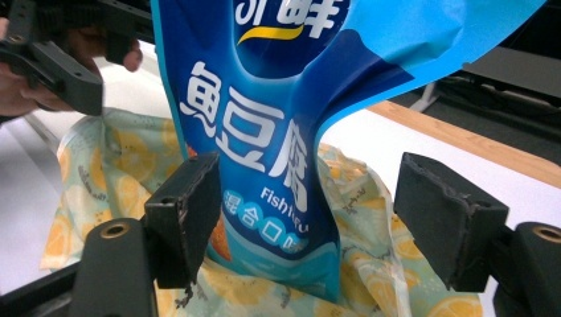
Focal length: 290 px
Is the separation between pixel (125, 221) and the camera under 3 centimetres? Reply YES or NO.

NO

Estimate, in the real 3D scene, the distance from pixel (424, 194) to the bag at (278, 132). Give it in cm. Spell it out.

eight centimetres

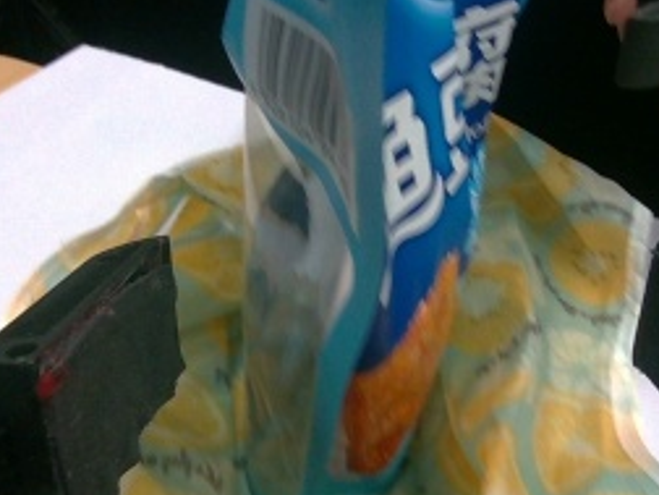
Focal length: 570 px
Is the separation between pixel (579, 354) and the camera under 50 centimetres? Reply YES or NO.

YES

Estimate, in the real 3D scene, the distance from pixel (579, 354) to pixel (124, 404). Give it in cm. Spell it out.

twenty centimetres

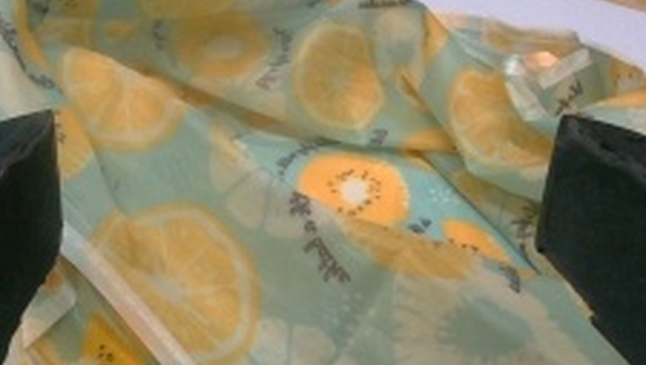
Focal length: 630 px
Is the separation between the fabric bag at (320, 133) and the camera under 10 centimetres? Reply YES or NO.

NO

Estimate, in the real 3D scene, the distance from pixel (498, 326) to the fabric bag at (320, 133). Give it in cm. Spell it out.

fourteen centimetres

